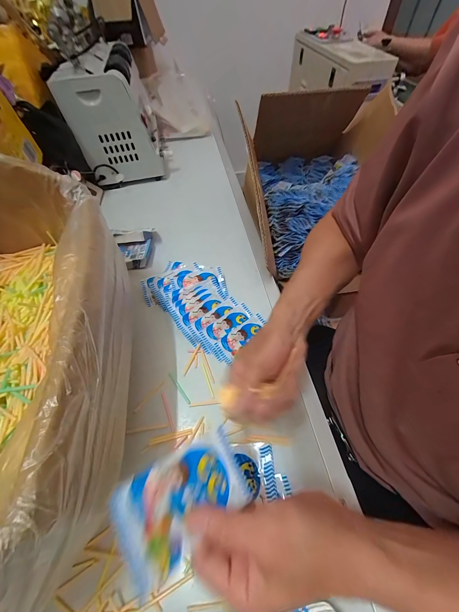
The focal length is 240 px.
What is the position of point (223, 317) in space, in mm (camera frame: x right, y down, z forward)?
(-11, 21, 439)

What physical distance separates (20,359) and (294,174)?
2.548 ft

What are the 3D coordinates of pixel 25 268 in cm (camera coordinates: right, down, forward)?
(-32.2, -5.9, 38.4)

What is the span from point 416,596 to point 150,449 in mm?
299

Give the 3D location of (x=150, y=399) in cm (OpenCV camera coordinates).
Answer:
(-12.4, 14.7, 38.2)

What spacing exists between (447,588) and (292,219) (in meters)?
0.574

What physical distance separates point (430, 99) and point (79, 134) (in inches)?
30.53

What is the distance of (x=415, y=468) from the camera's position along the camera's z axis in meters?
0.254

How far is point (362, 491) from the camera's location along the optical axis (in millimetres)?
304

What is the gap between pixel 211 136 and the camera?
3.399 ft

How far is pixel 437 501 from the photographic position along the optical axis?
23.8 cm

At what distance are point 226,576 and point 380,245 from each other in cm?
30.7

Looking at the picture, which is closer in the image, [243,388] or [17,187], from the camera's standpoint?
[243,388]

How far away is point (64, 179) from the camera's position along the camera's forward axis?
0.322 m

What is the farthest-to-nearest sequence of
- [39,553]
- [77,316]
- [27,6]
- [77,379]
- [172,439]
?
[27,6] > [172,439] > [77,316] > [77,379] > [39,553]

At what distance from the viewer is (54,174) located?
317 mm

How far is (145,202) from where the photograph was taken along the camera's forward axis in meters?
0.903

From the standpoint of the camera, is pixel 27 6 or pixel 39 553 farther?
pixel 27 6

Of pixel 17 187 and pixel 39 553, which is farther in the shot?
pixel 17 187

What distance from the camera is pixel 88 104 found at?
61.0cm

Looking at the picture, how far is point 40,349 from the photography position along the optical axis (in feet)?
0.976

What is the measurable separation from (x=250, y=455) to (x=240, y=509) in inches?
4.71

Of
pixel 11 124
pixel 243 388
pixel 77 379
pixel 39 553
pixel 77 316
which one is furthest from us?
pixel 11 124
